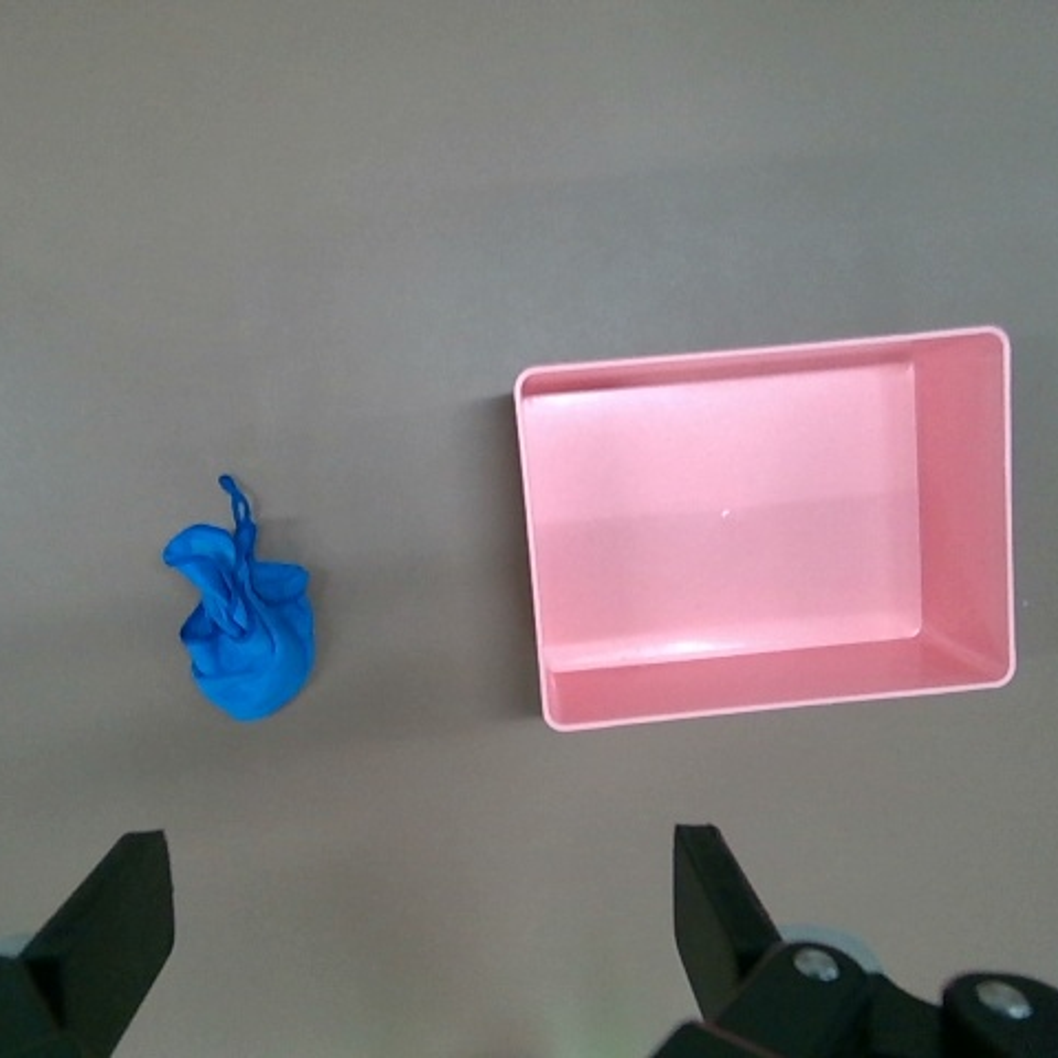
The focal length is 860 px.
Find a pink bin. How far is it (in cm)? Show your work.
Location: (770, 527)
Endpoints: (529, 550), (1008, 508)
Size in pixels = √((1008 - 529)² + (550 - 508)²) = 481 px
True size ≈ 32.3 cm
Depth = focal length · true size / size in pixels = 860 · 32.3 / 481 = 57.8 cm
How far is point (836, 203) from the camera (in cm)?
61.1
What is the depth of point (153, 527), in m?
0.64
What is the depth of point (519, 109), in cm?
60.1
